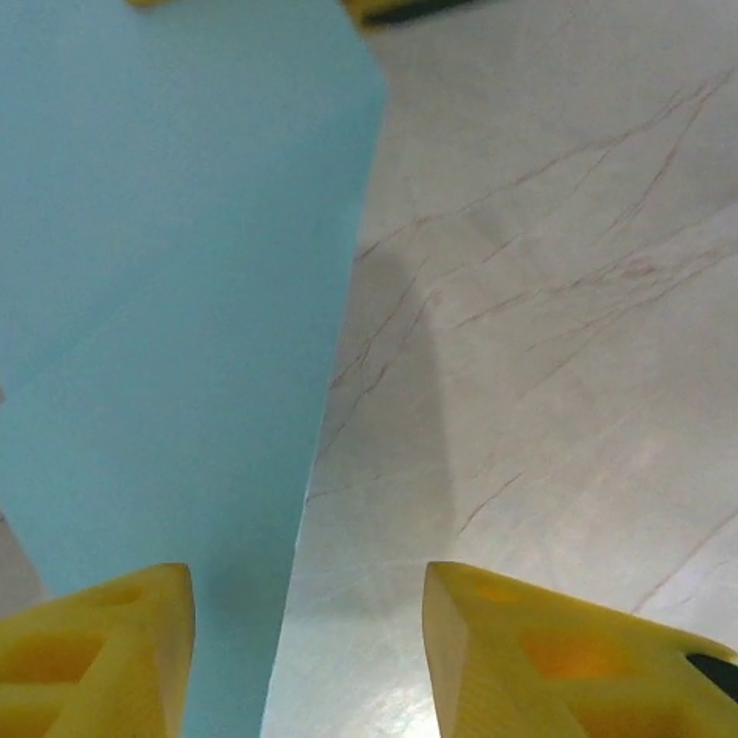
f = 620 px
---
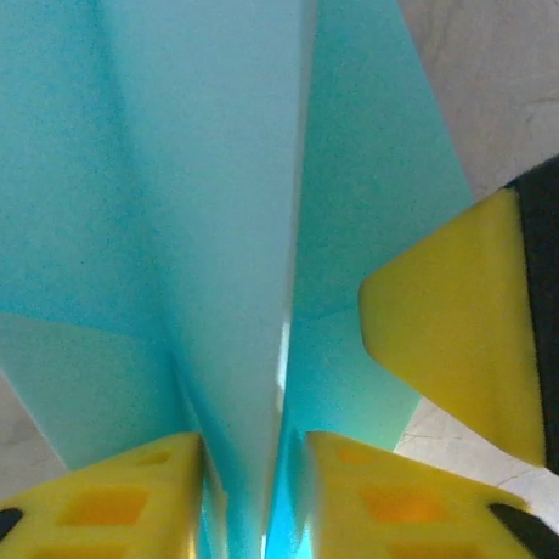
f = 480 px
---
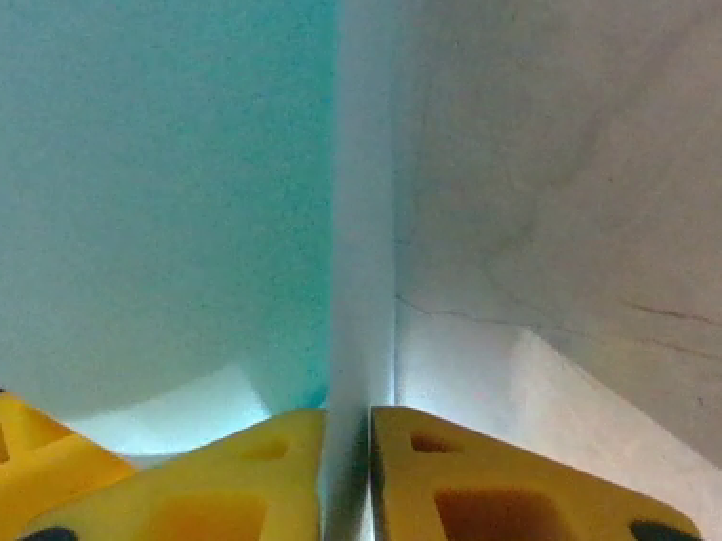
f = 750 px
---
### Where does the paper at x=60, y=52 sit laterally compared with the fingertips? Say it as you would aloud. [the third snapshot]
left: three centimetres

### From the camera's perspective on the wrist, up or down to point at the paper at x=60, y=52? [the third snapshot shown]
up

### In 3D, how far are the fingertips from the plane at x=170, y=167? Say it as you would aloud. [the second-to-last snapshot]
six centimetres

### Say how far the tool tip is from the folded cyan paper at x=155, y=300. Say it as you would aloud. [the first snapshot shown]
seven centimetres

